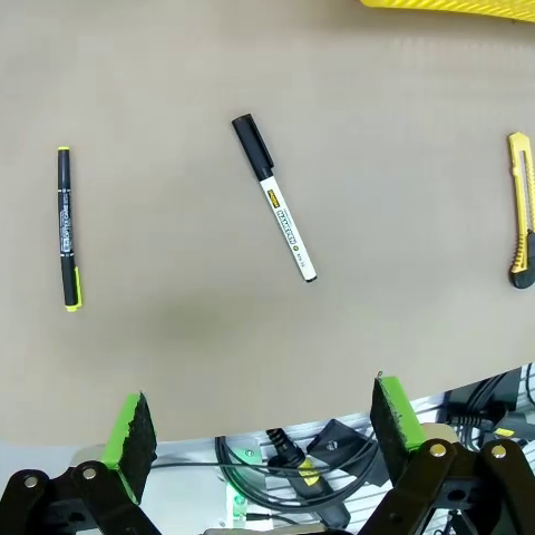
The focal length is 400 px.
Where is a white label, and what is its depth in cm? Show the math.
Pixel: (272, 190)
Endpoints: (266, 178), (311, 279)
Span in pixels = sqrt((311 - 266)^2 + (279 - 178)^2) = 111 px
Physical span ≈ 8.7 cm
Depth = focal length * physical span / span in pixels = 400 * 8.7 / 111 = 31.4 cm
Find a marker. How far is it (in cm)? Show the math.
Pixel: (250, 136)
Endpoints: (240, 117), (315, 278)
Span in pixels = sqrt((315 - 240)^2 + (278 - 117)^2) = 178 px
Physical span ≈ 13.8 cm
Depth = focal length * physical span / span in pixels = 400 * 13.8 / 178 = 31.0 cm
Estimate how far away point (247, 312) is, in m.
0.328
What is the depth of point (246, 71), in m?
0.285
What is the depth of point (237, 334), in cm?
33.2
